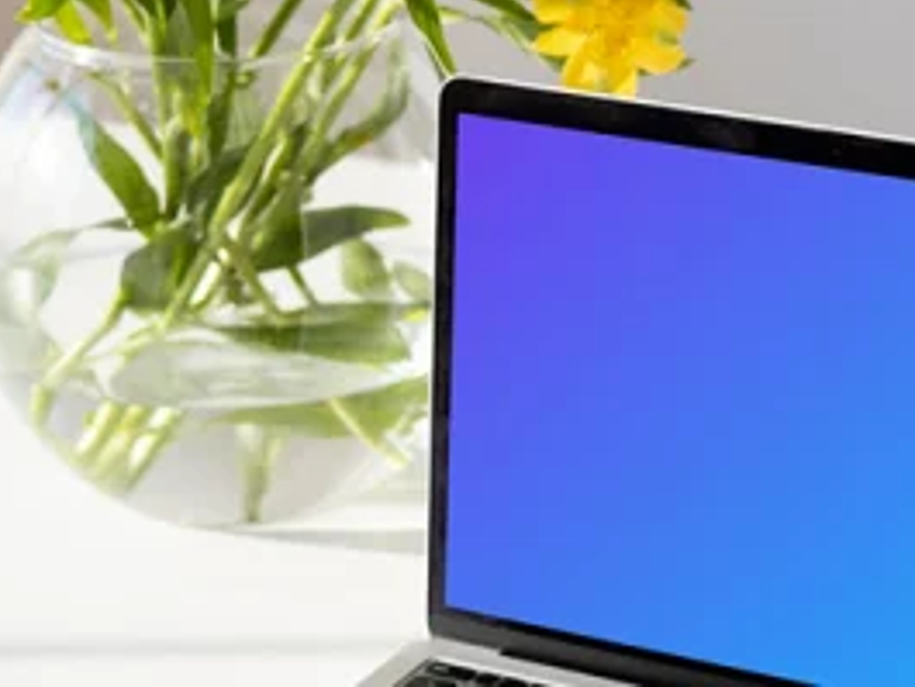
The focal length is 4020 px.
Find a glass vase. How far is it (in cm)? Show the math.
Pixel: (212, 260)
Edges: (219, 523), (246, 12)
Size in pixels = √((246 − 219)² + (523 − 12)²) = 512 px
Physical size ≈ 19.9 cm
Distance from the camera = focal length × physical size / size in pixels = 4020 × 19.9 / 512 = 156.2 cm
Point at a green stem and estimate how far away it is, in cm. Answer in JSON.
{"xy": [267, 139], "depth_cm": 154.5}
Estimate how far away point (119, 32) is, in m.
1.55
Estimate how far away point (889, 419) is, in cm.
139.4
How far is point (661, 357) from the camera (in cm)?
142.4
